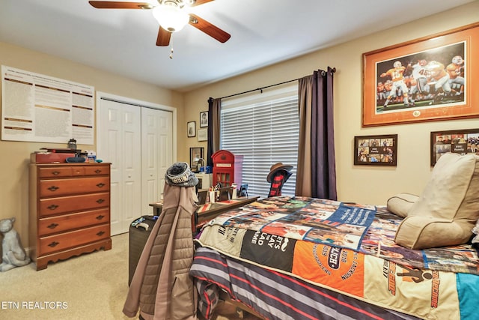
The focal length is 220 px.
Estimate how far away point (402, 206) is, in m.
1.795
